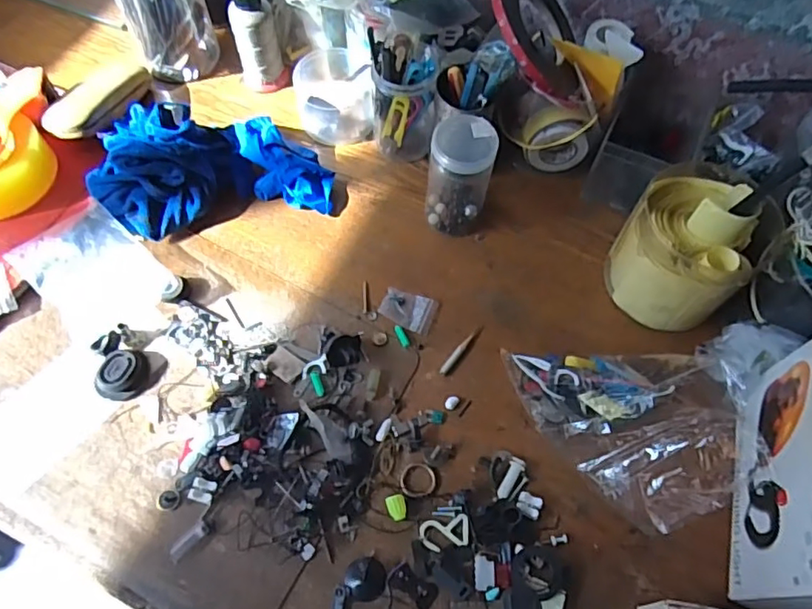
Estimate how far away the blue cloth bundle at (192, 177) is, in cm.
63.1
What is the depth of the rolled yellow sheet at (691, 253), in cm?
57.3
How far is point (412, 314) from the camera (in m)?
0.594
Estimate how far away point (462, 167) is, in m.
0.578
